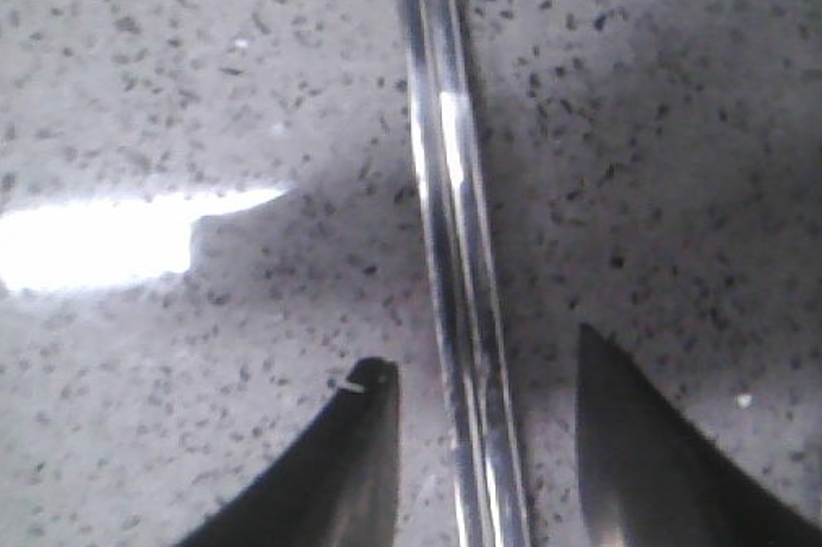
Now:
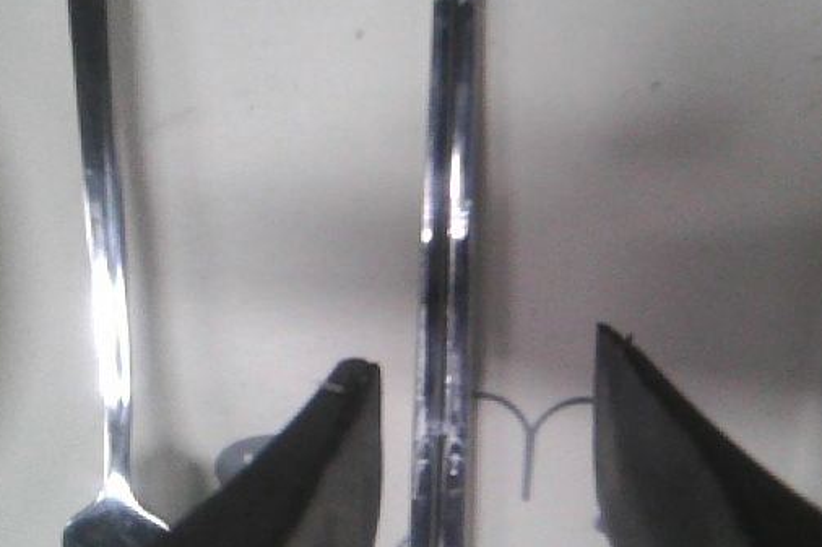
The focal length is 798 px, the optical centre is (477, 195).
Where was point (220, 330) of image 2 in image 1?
out of view
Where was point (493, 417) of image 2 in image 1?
out of view
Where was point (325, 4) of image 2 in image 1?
out of view
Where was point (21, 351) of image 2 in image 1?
out of view
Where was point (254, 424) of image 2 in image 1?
out of view
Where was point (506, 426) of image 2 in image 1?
out of view
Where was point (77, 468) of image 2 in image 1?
out of view
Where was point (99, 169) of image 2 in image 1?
out of view
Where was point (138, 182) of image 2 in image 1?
out of view
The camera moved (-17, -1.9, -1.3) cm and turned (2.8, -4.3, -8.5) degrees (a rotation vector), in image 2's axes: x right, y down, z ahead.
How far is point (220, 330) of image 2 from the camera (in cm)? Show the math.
In image 1: out of view, so can't triangulate
Estimated depth ≈ 16.4 cm
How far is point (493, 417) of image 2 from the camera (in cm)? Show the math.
In image 1: out of view, so can't triangulate
Estimated depth ≈ 16.5 cm
